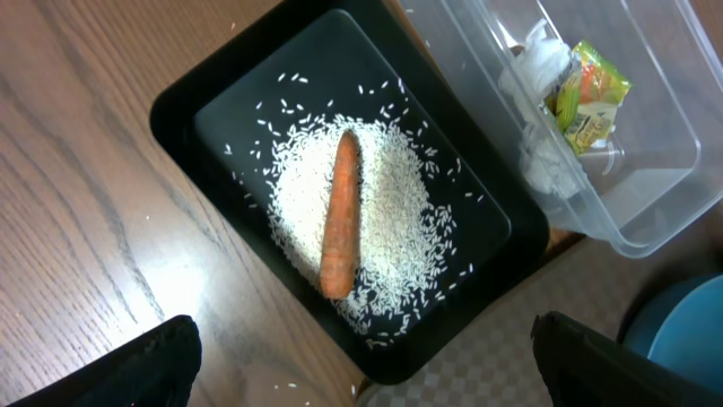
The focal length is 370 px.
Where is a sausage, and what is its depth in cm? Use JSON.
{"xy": [340, 215], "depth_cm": 28.2}
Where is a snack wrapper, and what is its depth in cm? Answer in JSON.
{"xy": [588, 96], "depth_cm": 27.5}
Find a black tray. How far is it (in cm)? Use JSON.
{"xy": [226, 85], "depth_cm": 28.5}
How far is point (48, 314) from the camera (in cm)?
27.4
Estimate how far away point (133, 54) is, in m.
0.28
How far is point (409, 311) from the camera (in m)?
0.32
